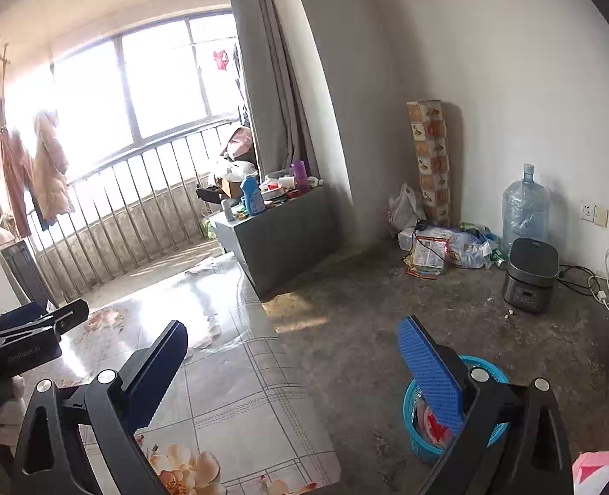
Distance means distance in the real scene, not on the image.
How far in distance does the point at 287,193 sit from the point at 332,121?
0.451 meters

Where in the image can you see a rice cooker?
[531,275]

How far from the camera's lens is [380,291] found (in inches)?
44.04

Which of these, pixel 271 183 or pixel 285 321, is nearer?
pixel 285 321

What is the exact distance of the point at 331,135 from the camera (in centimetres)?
128.7

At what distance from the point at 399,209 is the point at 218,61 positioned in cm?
183.7

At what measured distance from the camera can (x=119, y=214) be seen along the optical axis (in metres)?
1.946

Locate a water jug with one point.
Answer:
(525, 211)

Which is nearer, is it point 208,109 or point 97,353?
point 97,353

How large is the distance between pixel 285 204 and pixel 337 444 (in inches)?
40.96

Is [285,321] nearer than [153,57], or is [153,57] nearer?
[285,321]

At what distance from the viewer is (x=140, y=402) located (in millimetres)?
61

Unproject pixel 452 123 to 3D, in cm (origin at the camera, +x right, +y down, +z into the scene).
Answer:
(85.4, -70.3, 119.7)

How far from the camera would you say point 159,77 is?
1.874 meters

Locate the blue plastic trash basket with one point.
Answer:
[415, 429]

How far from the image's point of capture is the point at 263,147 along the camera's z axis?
1446 millimetres

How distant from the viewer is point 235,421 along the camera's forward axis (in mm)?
229

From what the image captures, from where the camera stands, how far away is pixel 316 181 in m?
1.397

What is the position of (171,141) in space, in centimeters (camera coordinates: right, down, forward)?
(-120.1, -97.6, 201.6)

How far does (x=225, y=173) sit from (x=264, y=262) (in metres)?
0.753
